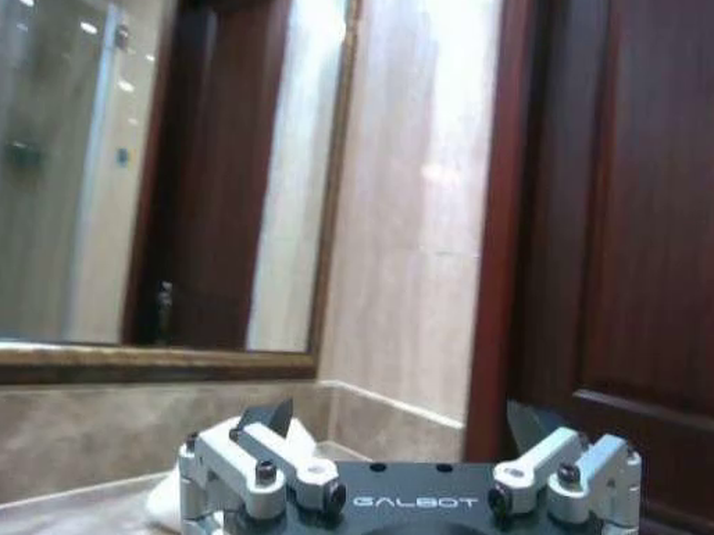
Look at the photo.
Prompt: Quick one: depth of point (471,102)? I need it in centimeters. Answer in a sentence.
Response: The camera is separated from point (471,102) by 106.3 centimeters.

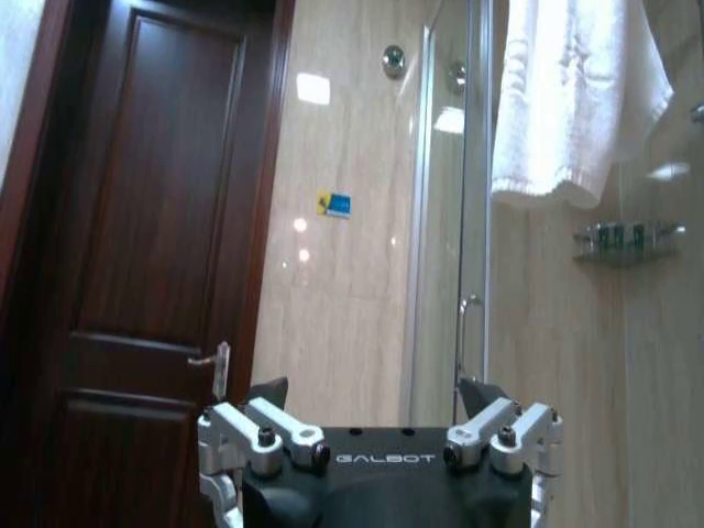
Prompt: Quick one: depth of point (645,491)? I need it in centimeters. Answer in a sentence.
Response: The camera is separated from point (645,491) by 118.5 centimeters.

